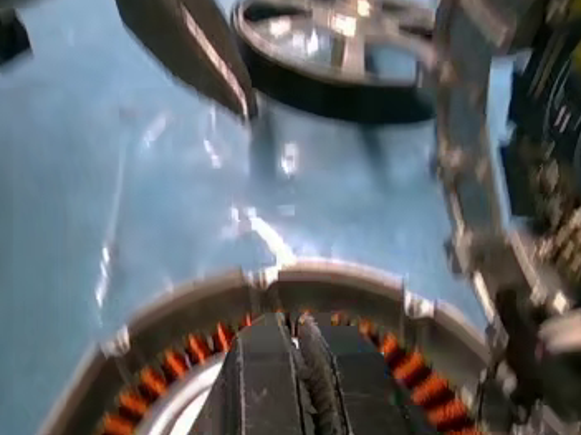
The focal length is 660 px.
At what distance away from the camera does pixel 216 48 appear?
14.3cm

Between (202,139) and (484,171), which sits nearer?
(484,171)

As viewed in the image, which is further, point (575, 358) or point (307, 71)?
point (307, 71)

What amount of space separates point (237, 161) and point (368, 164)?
0.044 meters

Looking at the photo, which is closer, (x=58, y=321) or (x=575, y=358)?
(x=575, y=358)

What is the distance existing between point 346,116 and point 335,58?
2.4 centimetres

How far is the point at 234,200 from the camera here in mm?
210

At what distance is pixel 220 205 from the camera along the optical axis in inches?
8.25

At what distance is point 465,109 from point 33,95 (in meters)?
0.200

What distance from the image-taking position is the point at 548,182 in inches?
4.26

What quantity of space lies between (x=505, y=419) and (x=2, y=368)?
124 millimetres

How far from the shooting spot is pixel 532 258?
113 mm

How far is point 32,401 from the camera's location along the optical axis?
15.6cm

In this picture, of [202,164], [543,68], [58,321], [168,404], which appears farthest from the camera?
[202,164]

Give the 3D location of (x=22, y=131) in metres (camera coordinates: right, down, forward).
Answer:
(-0.103, -0.033, 0.245)

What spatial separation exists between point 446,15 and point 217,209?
111mm

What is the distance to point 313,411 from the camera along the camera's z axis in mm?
72

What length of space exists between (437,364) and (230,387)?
0.073 m

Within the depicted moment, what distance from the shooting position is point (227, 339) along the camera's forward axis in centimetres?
14.3

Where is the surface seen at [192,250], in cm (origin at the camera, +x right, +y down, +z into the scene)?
(-2.9, 1.0, 19.6)

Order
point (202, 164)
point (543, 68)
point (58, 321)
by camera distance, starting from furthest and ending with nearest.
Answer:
point (202, 164), point (58, 321), point (543, 68)

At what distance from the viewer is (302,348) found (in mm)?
86

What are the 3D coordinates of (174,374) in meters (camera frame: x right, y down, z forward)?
(-0.025, 0.034, 0.139)
